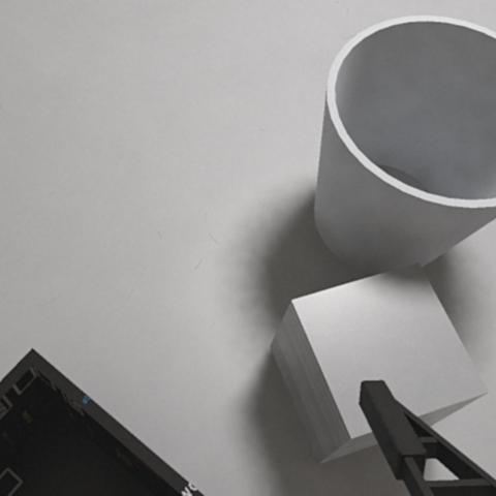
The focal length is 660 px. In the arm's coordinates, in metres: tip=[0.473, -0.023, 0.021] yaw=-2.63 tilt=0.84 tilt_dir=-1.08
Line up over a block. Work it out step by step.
Block: pixel (371, 345)
Where the gripper would land if lowered straight down: (132, 445)
Offset right in the picture ~ 0.085 m
Offset up in the picture ~ 0.035 m
Picture right, in the arm's axes = (cos(yaw), sin(yaw)) = (cos(-2.63), sin(-2.63)) = (-0.872, -0.490)
Picture up, in the arm's axes = (-sin(yaw), cos(yaw)) = (0.490, -0.872)
Move = offset right * picture right + offset up * picture up = 0.085 * (-0.872, -0.490) + 0.035 * (0.490, -0.872) = (-0.057, -0.072) m
Goal = tip + move = (0.473, -0.023) + (-0.057, -0.072) = (0.416, -0.095) m
Distance to move = sqrt((-0.057)**2 + (-0.072)**2) = 0.092 m
Lined up already (within 0.02 m)? 0.092 >= 0.02, so no
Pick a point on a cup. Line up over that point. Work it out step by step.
Cup: pixel (431, 138)
Where the gripper would land if lowered straight down: (132, 445)
Offset right in the picture ~ 0.137 m
Offset up in the picture ~ 0.142 m
Picture right, in the arm's axes = (cos(yaw), sin(yaw)) = (cos(-2.63), sin(-2.63)) = (-0.872, -0.490)
Picture up, in the arm's axes = (-sin(yaw), cos(yaw)) = (0.490, -0.872)
Move = offset right * picture right + offset up * picture up = 0.137 * (-0.872, -0.490) + 0.142 * (0.490, -0.872) = (-0.050, -0.191) m
Goal = tip + move = (0.473, -0.023) + (-0.050, -0.191) = (0.423, -0.214) m
Distance to move = sqrt((-0.050)**2 + (-0.191)**2) = 0.197 m
Lined up already (within 0.02 m)? 0.197 >= 0.02, so no
